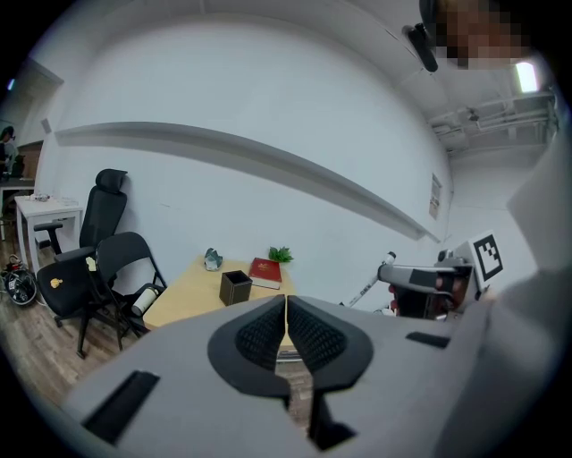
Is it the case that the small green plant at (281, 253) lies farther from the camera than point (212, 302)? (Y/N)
Y

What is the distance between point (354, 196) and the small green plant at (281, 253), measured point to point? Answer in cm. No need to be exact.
roughly 77 cm

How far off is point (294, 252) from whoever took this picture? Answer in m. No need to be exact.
roughly 1.00 m

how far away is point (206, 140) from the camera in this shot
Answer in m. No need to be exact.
roughly 0.73 m

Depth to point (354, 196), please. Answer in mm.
roughly 1061 mm

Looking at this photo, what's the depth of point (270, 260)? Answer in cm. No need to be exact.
roughly 94 cm

